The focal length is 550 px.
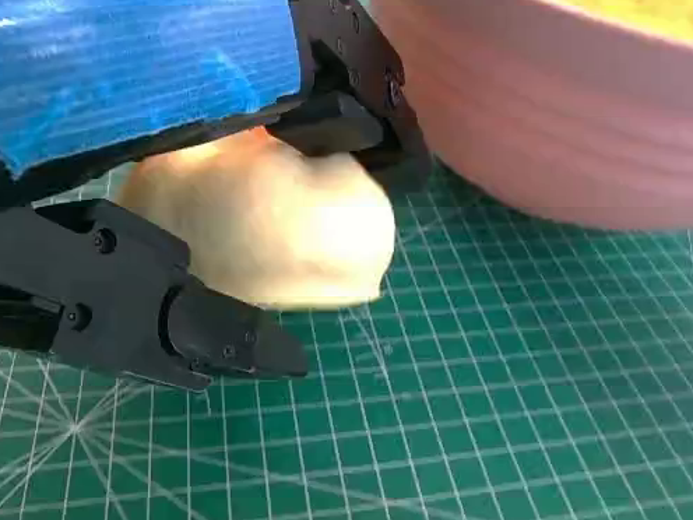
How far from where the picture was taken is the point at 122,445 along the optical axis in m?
0.13

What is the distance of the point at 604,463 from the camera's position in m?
0.15

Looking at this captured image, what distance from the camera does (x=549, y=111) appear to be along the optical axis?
0.489ft

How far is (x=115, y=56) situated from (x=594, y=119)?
0.411 ft

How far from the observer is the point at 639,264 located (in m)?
0.21

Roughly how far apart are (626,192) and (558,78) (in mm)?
42

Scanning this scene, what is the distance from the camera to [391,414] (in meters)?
0.15

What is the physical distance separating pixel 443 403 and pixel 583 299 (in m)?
0.07

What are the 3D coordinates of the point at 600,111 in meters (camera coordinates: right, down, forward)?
(0.064, -0.038, 0.141)

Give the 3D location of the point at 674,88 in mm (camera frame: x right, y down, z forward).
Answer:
(75, -39, 128)

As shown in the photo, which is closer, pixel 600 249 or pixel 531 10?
pixel 531 10

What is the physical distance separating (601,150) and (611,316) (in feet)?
0.22

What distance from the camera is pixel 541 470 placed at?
149mm

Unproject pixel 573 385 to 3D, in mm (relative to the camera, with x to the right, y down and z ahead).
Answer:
(68, 38, 169)

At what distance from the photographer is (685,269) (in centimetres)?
21.4

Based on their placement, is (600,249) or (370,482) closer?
(370,482)

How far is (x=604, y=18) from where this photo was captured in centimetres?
12.5

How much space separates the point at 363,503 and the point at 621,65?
4.73 inches

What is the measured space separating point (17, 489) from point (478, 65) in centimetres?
15.8

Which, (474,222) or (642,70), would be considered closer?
(642,70)

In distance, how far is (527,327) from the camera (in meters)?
0.18
